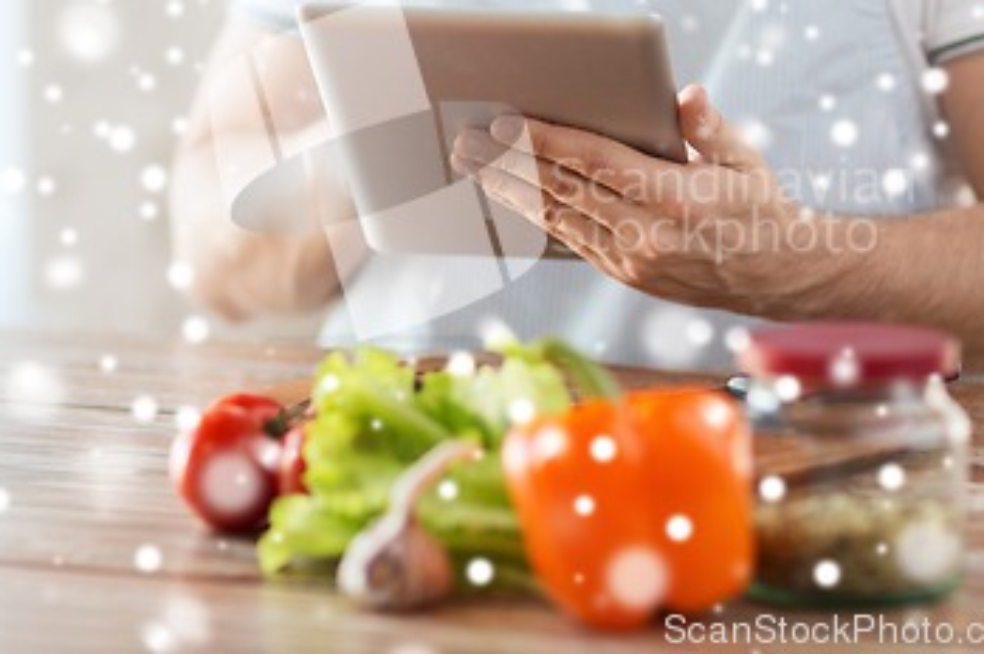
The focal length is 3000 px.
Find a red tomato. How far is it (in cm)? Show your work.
Location: (229, 463)
Edge pixels: (212, 528), (249, 396)
Span in pixels = sqrt((249 - 212)^2 + (528 - 396)^2) = 137 px
True span ≈ 5.6 cm
Depth = focal length * true span / span in pixels = 3000 * 5.6 / 137 = 122.6 cm
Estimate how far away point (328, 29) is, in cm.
144.8
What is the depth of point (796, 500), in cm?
108.5
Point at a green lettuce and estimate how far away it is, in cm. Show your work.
Location: (401, 435)
Edge pixels: (269, 517), (565, 384)
Span in pixels = sqrt((565 - 269)^2 + (517 - 384)^2) = 325 px
True span ≈ 12.3 cm
Depth = focal length * true span / span in pixels = 3000 * 12.3 / 325 = 113.5 cm
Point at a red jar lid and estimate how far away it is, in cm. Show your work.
Location: (850, 353)
Edge pixels: (740, 353), (957, 353)
Span in pixels = 957 - 740 = 217 px
True span ≈ 7.6 cm
Depth = focal length * true span / span in pixels = 3000 * 7.6 / 217 = 105.1 cm
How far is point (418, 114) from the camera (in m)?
1.50
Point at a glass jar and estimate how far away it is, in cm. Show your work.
Location: (855, 463)
Edge pixels: (844, 325), (866, 601)
Span in pixels = sqrt((866 - 844)^2 + (601 - 325)^2) = 277 px
True span ≈ 10.0 cm
Depth = focal length * true span / span in pixels = 3000 * 10.0 / 277 = 108.3 cm
